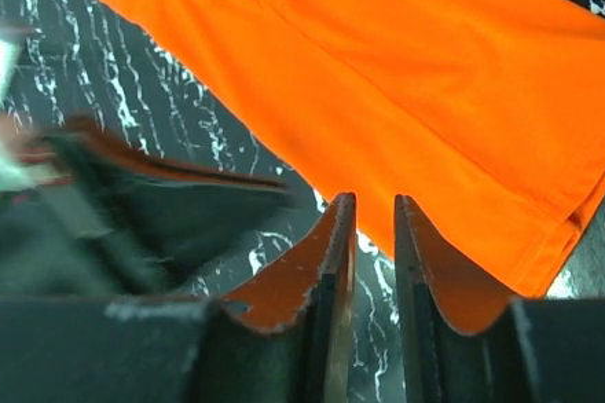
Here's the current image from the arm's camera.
end effector tip to the orange cloth near 399,66 distance: 0.227 meters
